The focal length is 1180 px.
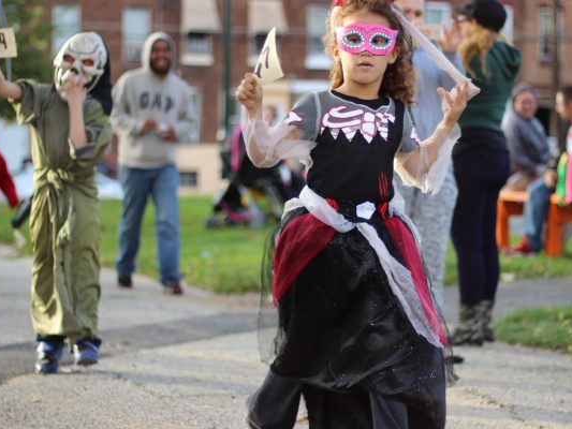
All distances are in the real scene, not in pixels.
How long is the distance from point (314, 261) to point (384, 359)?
439mm

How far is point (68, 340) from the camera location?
6432mm

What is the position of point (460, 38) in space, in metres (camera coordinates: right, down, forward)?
(0.99, -1.00, 6.67)

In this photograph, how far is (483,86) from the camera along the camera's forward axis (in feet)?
22.8

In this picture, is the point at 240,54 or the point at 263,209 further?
the point at 240,54

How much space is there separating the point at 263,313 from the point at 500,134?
3.01 metres

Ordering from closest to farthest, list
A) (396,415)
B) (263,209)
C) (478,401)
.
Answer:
(396,415)
(478,401)
(263,209)

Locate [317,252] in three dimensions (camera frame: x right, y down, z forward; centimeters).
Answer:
(11, 14, 420)

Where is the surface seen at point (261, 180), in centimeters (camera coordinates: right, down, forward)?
(-35, -48, 1697)

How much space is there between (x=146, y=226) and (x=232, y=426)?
40.2 ft

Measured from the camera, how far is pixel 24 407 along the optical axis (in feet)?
17.8

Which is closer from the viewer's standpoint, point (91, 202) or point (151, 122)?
point (91, 202)

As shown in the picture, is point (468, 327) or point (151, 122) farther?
point (151, 122)

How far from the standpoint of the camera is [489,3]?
272 inches

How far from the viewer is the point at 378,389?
4.03 m

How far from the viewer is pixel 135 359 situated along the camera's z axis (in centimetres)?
666

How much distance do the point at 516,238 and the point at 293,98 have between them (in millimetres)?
29167

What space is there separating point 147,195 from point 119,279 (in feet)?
2.47

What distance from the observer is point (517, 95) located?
13137 millimetres

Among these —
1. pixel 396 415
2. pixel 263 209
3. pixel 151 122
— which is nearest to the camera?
pixel 396 415

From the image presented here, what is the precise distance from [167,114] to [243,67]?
1305 inches

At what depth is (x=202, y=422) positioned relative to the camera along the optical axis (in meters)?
5.13

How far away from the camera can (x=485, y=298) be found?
7.16 meters
